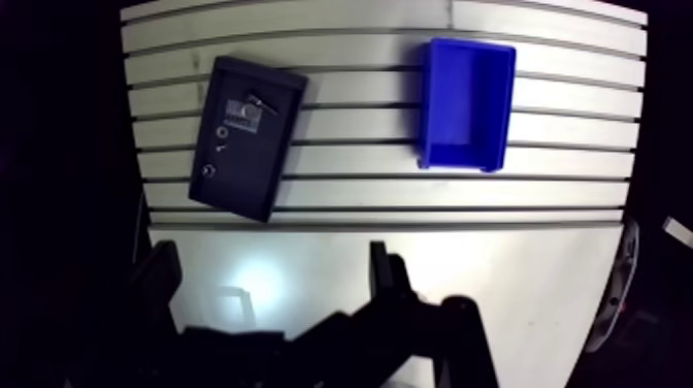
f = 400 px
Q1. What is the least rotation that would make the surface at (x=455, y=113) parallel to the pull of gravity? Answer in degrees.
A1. ~88 degrees

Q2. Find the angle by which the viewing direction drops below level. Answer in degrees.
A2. ~70 degrees

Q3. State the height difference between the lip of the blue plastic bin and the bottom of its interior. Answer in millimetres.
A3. ~75mm

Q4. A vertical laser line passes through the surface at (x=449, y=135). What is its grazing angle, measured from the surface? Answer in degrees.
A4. ~90 degrees

